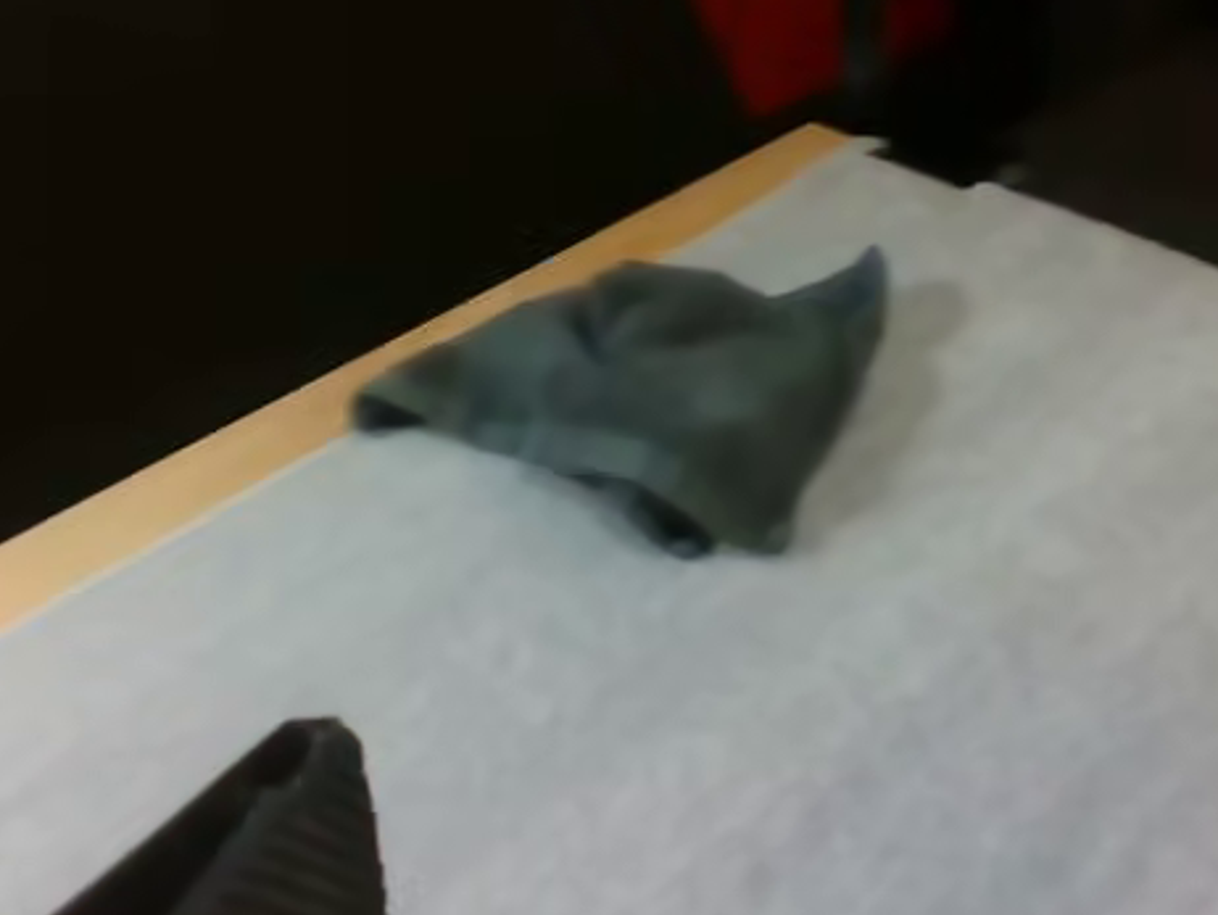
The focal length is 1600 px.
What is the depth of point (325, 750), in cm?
9.5
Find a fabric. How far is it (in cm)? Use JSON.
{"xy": [947, 760], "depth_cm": 52.3}
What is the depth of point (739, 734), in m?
0.54
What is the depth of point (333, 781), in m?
0.10
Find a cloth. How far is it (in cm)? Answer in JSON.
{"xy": [689, 391], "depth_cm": 61.5}
